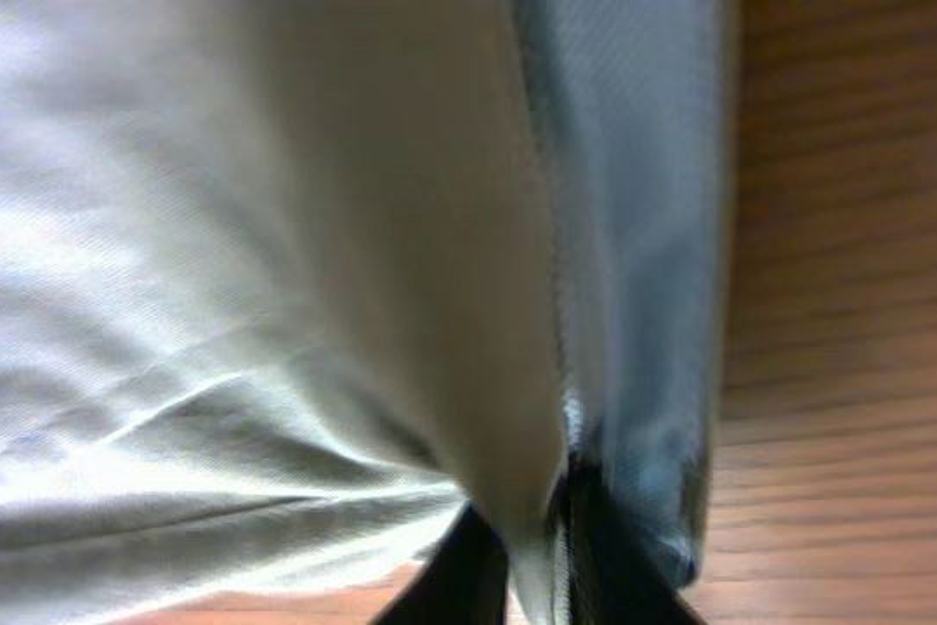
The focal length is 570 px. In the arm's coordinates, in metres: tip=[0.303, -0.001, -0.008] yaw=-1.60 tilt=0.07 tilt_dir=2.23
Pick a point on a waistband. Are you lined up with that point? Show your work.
Waistband: at (634, 261)
Going straight down, the gripper lands at: (540, 516)
Error right in the picture ≈ 0.013 m
Error up in the picture ≈ 0.045 m
Picture right, in the arm's axes = (cos(yaw), sin(yaw)) = (cos(-1.60), sin(-1.60)) = (-0.029, -1.000)
Picture up, in the arm's axes = (-sin(yaw), cos(yaw)) = (1.000, -0.029)
Move = error right * picture right + error up * picture up = 0.013 * (-0.029, -1.000) + 0.045 * (1.000, -0.029) = (0.045, -0.014) m
Target = tip + move = (0.303, -0.001) + (0.045, -0.014) = (0.348, -0.015) m
Length of the move = sqrt(0.045^2 + (-0.014)^2) = 0.047 m
Lined up (within 0.02 m)? 0.047 >= 0.02, so no
